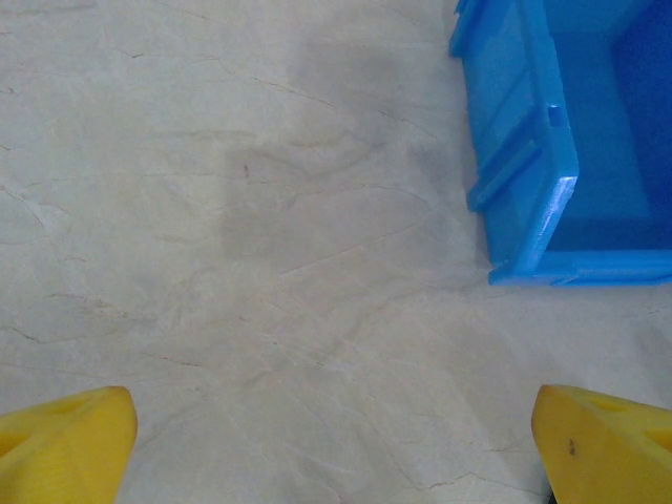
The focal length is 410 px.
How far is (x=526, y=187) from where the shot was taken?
224 mm

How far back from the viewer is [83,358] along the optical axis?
26.2 centimetres

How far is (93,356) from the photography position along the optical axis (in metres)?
0.263

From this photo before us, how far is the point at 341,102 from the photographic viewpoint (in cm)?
32.2

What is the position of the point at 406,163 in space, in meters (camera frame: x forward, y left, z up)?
(0.310, -0.058, 0.068)

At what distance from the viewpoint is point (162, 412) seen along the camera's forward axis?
0.256 metres

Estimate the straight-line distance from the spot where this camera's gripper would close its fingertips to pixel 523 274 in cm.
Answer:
18.1

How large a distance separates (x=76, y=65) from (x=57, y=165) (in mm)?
87

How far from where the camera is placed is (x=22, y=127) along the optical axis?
305mm

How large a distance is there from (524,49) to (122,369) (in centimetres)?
30.2

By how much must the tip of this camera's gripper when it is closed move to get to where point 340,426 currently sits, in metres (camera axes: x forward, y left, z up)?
(0.165, -0.006, -0.074)

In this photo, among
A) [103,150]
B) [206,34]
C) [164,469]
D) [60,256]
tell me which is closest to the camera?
[164,469]

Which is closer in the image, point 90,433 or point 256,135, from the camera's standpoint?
point 90,433

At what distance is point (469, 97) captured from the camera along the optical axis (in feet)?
1.059

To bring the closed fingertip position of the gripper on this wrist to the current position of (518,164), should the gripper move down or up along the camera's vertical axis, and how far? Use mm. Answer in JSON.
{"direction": "up", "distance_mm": 84}

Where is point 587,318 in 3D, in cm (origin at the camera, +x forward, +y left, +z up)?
(28.4, -17.9, -4.5)

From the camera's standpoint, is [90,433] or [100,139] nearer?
[90,433]

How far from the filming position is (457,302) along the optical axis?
0.928 feet

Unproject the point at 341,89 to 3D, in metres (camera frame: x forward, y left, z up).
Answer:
(0.325, -0.009, 0.129)

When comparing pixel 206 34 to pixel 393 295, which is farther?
pixel 206 34

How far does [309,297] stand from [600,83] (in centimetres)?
29.6

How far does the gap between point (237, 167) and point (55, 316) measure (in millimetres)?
158

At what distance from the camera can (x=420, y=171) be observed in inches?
12.16

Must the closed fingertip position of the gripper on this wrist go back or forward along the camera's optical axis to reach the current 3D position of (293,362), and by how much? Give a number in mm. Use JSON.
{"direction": "forward", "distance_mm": 175}

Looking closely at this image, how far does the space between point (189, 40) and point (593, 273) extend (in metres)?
0.341

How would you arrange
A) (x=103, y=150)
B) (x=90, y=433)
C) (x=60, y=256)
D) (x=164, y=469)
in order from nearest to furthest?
(x=90, y=433)
(x=164, y=469)
(x=60, y=256)
(x=103, y=150)

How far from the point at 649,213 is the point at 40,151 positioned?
17.87 inches
